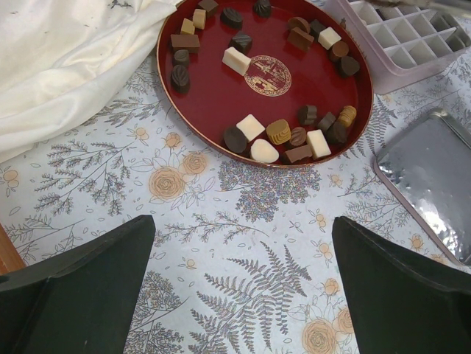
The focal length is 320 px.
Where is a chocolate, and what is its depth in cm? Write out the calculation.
Position in the image: (180, 77)
Opposite edges: (180, 65), (180, 92)
Apparent size = 92 − 65 = 27 px
Physical size ≈ 3.5 cm
Depth = focal length × physical size / apparent size = 320 × 3.5 / 27 = 41.5 cm
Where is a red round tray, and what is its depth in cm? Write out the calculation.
Position in the image: (221, 99)
Opposite edges: (162, 83), (371, 83)
Apparent size = 371 − 162 = 209 px
Physical size ≈ 29.4 cm
Depth = focal length × physical size / apparent size = 320 × 29.4 / 209 = 45.0 cm
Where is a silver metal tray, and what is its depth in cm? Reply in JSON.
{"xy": [458, 192], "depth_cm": 44.9}
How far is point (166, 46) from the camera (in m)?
0.408
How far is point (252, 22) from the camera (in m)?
0.477
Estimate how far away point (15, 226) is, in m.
0.307
